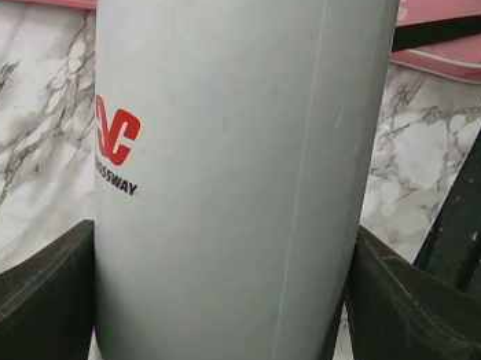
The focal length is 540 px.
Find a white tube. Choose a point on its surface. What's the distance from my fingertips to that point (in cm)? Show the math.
Where the fingertips would meet: pixel (225, 235), depth ≈ 14.9 cm
White tube: pixel (242, 51), depth ≈ 8.9 cm
Forward = object depth − fingertip depth = 8.9 − 14.9 = -6.0 cm
Right of the fingertips ≈ 0.5 cm
Down from the fingertips ≈ -3.8 cm
Total distance = √(forward² + right² + down²) = √((-6.0)² + 0.5² + (-3.8)²) = 7.1 cm
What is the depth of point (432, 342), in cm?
7.9
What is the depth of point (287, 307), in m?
0.109
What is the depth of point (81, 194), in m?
0.418
